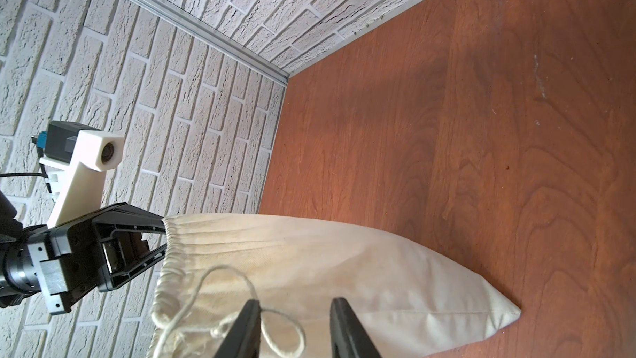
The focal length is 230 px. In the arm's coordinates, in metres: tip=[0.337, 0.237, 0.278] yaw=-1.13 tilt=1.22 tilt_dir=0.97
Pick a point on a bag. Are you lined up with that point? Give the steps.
Bag: at (426, 307)
Going straight down, the gripper lands at: (510, 314)
Error right in the picture ≈ -0.026 m
Error up in the picture ≈ 0.004 m
Picture right, in the arm's axes = (cos(yaw), sin(yaw)) = (cos(-1.13), sin(-1.13)) = (0.427, -0.904)
Picture up, in the arm's axes = (-sin(yaw), cos(yaw)) = (0.904, 0.427)
Move = error right × picture right + error up × picture up = -0.026 × (0.427, -0.904) + 0.004 × (0.904, 0.427) = (-0.007, 0.025) m
New position = tip + move = (0.337, 0.237) + (-0.007, 0.025) = (0.330, 0.262) m
Length of the move = √((-0.007)² + 0.025²) = 0.026 m
Lined up (within 0.02 m)? 0.026 ≥ 0.02, so no
